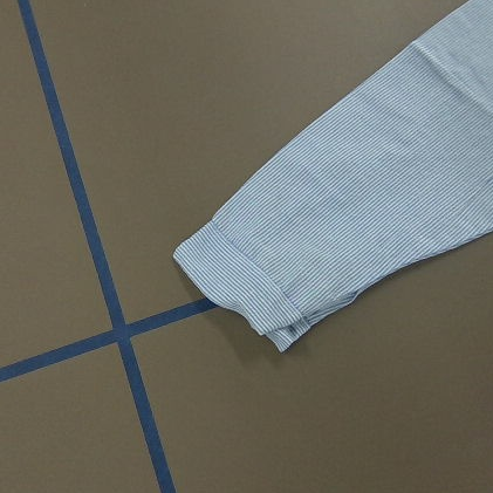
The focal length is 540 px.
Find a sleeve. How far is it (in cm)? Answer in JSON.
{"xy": [473, 130], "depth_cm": 46.0}
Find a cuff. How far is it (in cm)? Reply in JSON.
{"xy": [220, 271], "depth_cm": 42.0}
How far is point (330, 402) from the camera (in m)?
0.401
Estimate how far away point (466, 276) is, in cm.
42.8
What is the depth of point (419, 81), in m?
0.473
